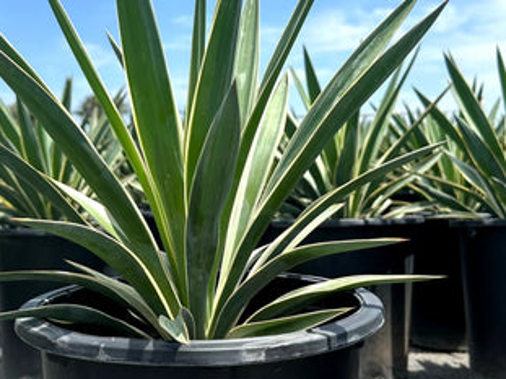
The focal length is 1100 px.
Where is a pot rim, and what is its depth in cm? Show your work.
Position in the image: (202, 348)
Opposite edges: (26, 342), (381, 326)
Size in pixels = sqrt((381 - 26)^2 + (342 - 326)^2) = 355 px
Real size ≈ 30.2 cm
Depth = focal length * real size / size in pixels = 1100 * 30.2 / 355 = 93.6 cm
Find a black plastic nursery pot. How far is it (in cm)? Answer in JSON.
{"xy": [391, 295], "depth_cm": 158.0}
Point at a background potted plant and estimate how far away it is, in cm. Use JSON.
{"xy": [368, 213], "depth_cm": 164.2}
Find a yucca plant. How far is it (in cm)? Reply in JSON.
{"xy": [189, 153], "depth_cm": 98.4}
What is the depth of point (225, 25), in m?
0.984
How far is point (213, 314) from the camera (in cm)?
99.9
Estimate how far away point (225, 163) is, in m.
0.934
